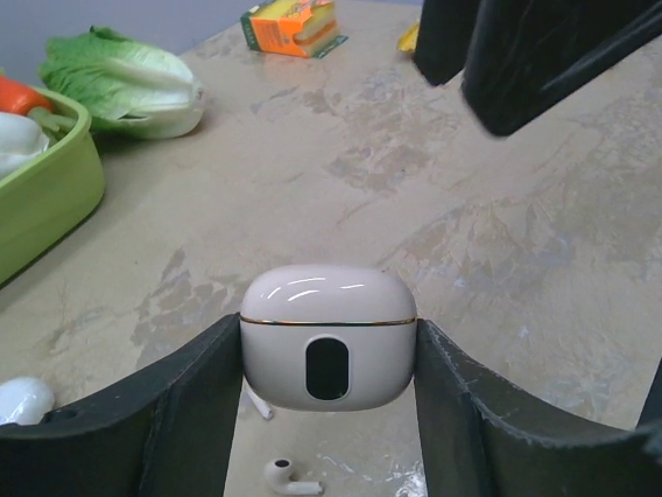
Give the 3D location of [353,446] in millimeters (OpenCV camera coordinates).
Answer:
(12, 107, 243)

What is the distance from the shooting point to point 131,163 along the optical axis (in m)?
0.501

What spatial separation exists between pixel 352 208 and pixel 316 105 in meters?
0.190

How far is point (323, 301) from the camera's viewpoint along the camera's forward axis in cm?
12.8

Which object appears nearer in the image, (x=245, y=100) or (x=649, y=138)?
(x=649, y=138)

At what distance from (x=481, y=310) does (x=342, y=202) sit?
0.510 feet

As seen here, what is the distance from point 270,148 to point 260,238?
5.27 inches

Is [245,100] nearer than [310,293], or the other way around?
[310,293]

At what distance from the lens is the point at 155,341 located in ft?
1.051

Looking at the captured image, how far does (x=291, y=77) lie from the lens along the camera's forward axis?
1.908 feet

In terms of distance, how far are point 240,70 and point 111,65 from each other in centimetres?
18.4

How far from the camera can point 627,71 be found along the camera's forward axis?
17.82 inches

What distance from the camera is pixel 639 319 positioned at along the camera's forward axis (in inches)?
10.30

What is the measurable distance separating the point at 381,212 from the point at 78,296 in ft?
0.825

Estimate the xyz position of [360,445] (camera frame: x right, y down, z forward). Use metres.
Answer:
(0.016, 0.107, 0.242)

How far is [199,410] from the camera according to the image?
101 millimetres

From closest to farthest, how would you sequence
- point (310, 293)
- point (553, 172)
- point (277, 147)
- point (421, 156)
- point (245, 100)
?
point (310, 293)
point (553, 172)
point (421, 156)
point (277, 147)
point (245, 100)

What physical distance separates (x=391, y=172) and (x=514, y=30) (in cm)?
33.0

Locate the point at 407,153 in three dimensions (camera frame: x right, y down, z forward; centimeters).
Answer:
(7.1, -8.8, 42.1)

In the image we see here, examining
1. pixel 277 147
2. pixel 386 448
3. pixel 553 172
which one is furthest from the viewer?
pixel 277 147

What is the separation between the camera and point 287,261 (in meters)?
0.351

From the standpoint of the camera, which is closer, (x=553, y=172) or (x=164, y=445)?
(x=164, y=445)

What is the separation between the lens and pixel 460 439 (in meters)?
0.084
